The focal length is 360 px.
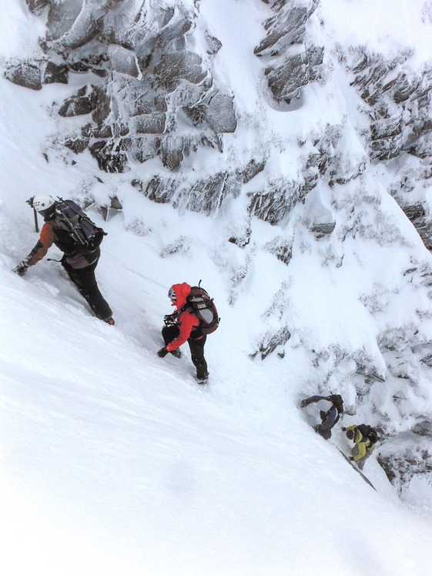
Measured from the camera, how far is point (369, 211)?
18375 millimetres

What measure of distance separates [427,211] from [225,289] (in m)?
15.1

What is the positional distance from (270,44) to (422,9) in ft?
41.1

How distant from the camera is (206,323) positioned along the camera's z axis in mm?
7691

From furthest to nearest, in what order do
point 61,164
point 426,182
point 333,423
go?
point 426,182 > point 333,423 > point 61,164

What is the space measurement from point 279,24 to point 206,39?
13.9 feet

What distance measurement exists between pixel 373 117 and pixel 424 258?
7.96 m

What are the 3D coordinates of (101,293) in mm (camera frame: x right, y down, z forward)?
(-2621, 132, 8125)

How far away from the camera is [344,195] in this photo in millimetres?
17312

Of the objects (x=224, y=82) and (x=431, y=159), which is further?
(x=431, y=159)

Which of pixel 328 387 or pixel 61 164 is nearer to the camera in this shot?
pixel 61 164

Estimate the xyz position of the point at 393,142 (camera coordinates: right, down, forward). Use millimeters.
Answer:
(9736, -7945, 19469)

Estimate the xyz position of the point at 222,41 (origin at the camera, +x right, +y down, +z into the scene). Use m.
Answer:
(0.24, -8.65, 12.51)

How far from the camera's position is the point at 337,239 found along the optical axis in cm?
1738

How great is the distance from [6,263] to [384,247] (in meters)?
17.8

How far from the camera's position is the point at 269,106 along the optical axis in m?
13.7

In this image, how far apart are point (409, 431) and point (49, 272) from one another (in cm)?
2083

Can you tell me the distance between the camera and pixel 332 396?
12.5 m

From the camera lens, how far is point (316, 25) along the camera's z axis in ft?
45.4

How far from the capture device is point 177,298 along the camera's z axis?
7.54 meters

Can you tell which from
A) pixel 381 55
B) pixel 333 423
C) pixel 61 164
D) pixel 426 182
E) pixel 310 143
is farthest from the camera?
pixel 426 182

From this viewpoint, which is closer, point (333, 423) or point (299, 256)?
point (333, 423)

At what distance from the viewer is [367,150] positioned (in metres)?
19.5
